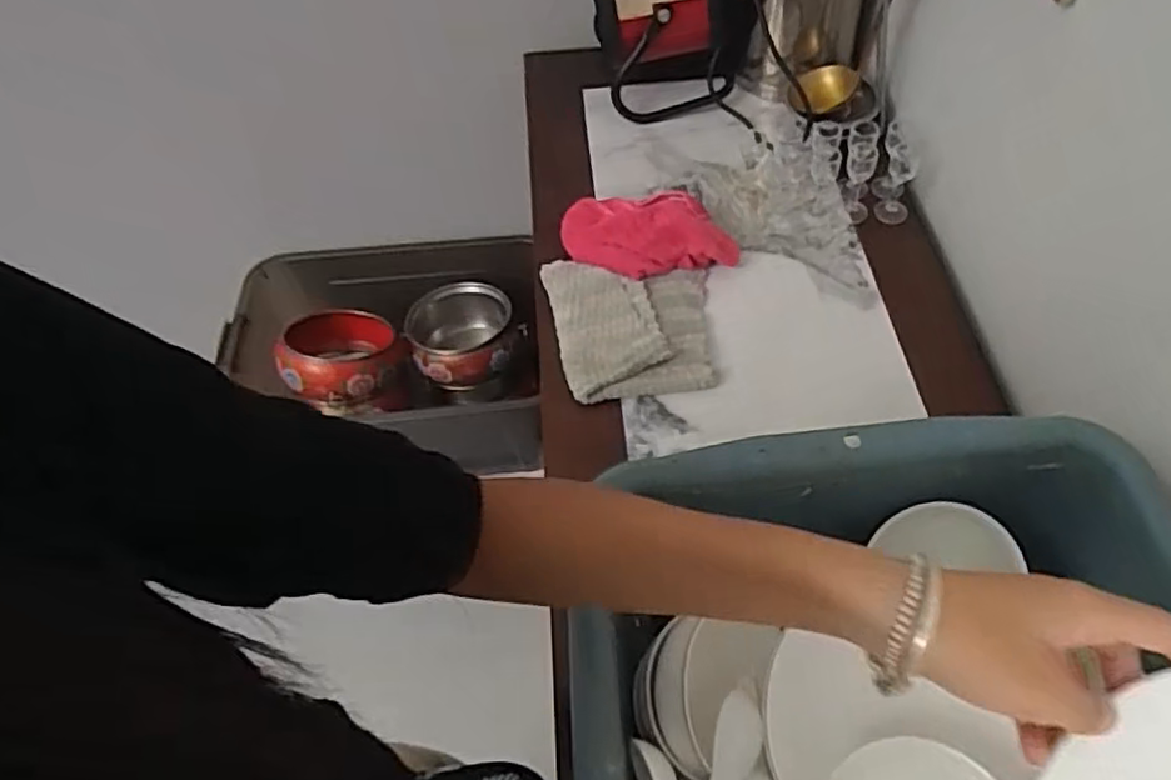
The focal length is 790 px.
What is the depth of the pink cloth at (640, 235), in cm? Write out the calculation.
Edge pixels: (562, 248), (727, 233)
Real size ≈ 16.9 cm
Size in the image = √((727 − 562)² + (248 − 233)²) = 166 px
Distance = focal length × real size ÷ size in the image = 790 × 16.9 ÷ 166 = 80.4 cm
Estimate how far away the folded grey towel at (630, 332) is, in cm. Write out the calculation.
Edge pixels: (555, 331), (710, 332)
Real size ≈ 14.8 cm
Size in the image = √((710 − 555)² + (332 − 331)²) = 155 px
Distance = focal length × real size ÷ size in the image = 790 × 14.8 ÷ 155 = 75.4 cm
